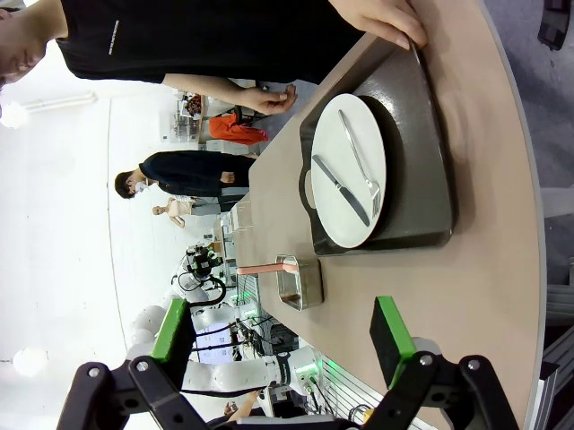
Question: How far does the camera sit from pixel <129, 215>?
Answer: About 4.09 metres.

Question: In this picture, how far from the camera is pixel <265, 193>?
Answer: About 1.12 metres.

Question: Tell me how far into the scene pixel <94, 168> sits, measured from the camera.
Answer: About 3.91 metres.

